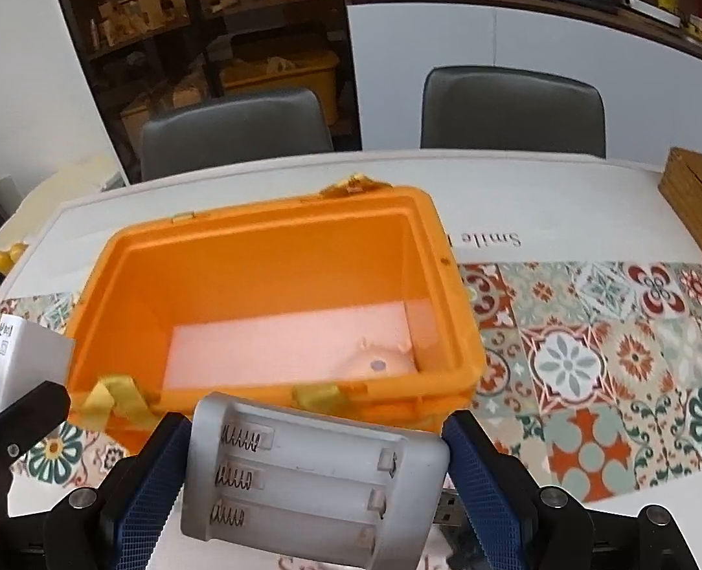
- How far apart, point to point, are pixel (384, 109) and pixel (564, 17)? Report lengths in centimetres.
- 62.2 centimetres
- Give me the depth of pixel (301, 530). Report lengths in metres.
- 0.101 metres
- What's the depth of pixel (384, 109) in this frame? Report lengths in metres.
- 1.052 metres
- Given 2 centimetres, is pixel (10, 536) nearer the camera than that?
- no
